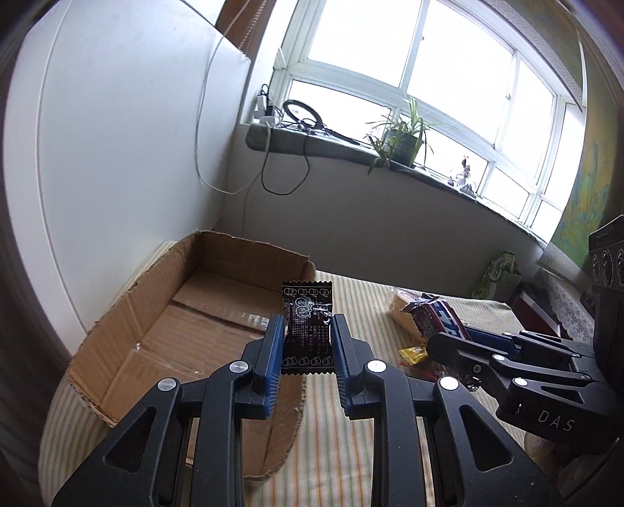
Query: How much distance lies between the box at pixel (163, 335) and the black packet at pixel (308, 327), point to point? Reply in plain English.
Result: The distance of the box at pixel (163, 335) from the black packet at pixel (308, 327) is about 19 centimetres.
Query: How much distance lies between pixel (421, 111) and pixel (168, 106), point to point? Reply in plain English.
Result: The distance of pixel (421, 111) from pixel (168, 106) is about 149 centimetres.
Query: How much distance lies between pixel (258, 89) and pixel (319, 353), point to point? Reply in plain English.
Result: The distance of pixel (258, 89) from pixel (319, 353) is about 87 centimetres.
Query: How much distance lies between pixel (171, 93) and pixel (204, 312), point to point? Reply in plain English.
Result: The distance of pixel (171, 93) from pixel (204, 312) is about 31 centimetres.
